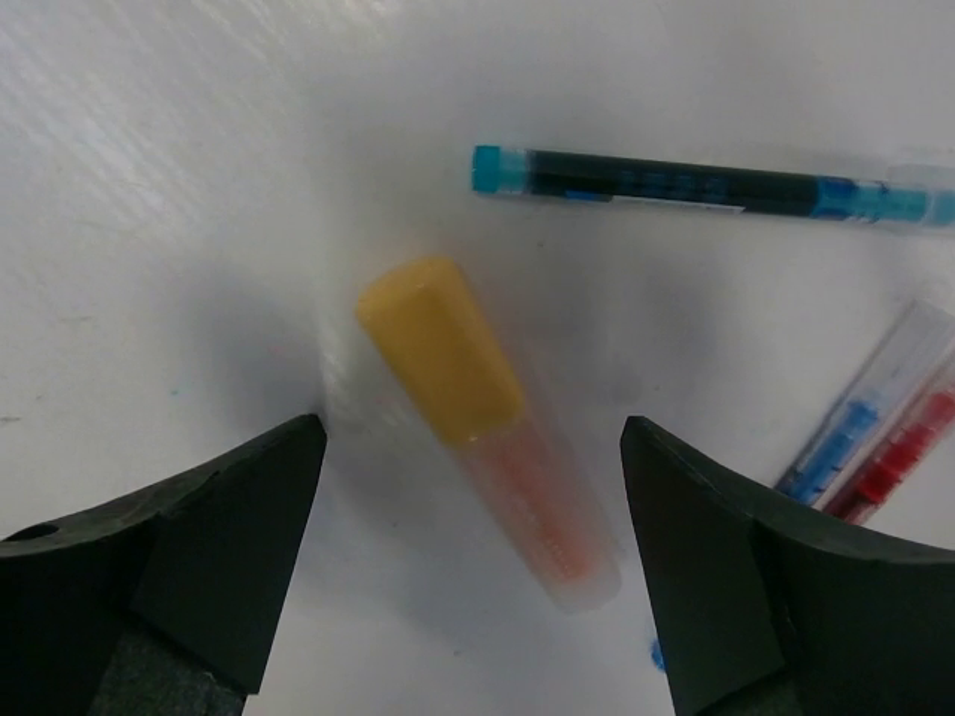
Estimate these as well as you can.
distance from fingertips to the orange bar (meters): 0.010
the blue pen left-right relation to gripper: right
